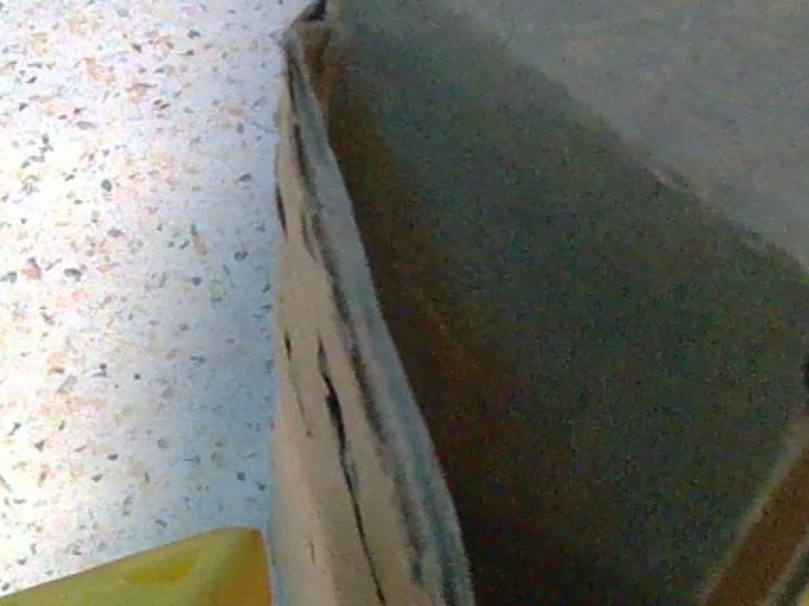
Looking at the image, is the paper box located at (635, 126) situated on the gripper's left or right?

right

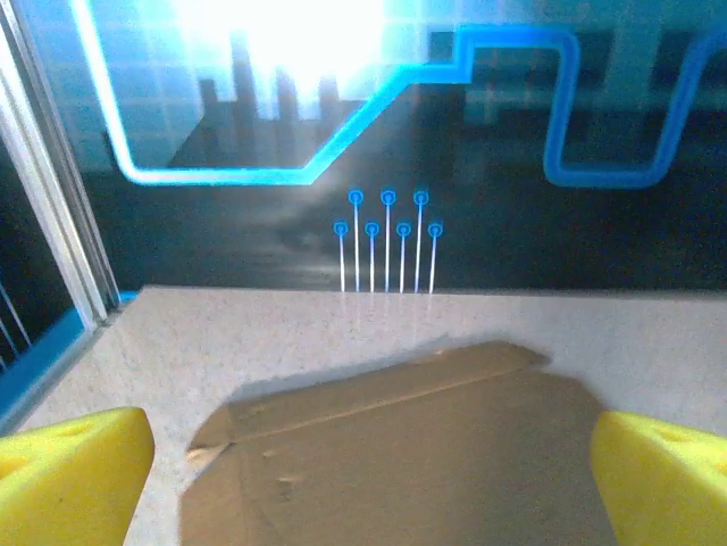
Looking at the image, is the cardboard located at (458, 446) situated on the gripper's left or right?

right

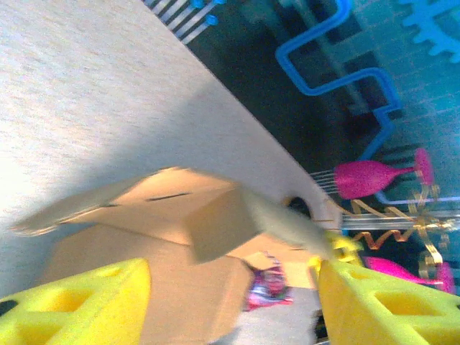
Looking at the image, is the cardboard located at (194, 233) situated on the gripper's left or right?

left

